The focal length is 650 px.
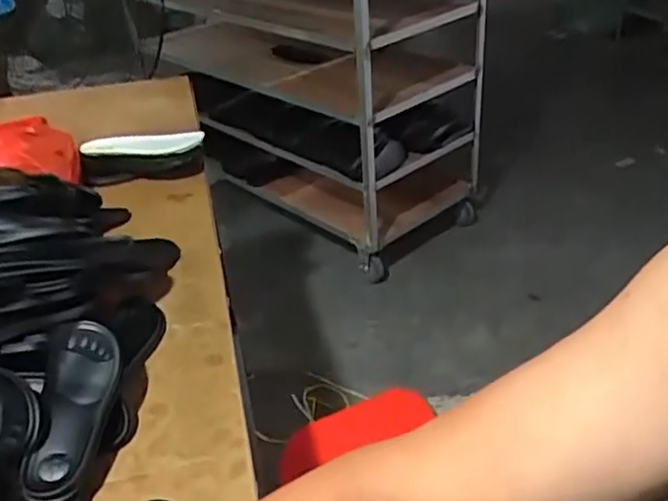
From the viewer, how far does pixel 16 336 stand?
3.121ft

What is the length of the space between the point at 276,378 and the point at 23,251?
1174mm

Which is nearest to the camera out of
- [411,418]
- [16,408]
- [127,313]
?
[16,408]

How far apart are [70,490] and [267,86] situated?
1531 millimetres

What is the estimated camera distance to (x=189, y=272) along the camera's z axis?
3.688 ft

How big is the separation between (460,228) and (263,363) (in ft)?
2.952

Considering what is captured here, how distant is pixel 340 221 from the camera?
2288mm

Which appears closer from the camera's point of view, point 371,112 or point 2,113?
point 2,113

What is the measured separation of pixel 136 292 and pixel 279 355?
3.390ft

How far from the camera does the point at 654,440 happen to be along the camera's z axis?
25.8cm

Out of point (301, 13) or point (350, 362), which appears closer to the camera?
point (301, 13)

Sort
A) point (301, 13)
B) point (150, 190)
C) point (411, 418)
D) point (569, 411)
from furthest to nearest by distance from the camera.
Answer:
point (301, 13), point (150, 190), point (411, 418), point (569, 411)

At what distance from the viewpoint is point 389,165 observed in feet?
6.613

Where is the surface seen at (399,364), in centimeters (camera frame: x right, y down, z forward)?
(20.4, 35.6, 201.3)

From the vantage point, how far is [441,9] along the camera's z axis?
1.797 m

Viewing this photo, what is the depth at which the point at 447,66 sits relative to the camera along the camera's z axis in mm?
1961

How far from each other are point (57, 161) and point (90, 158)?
0.095m

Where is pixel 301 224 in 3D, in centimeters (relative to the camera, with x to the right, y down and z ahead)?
(-11.6, -9.5, 233.8)

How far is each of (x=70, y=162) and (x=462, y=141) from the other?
1.290m

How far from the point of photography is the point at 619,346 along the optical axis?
0.269 m

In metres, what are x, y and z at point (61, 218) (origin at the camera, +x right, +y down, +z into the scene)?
(-0.460, -0.054, 1.091)

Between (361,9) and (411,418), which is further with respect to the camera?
(361,9)

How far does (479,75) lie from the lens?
2165mm
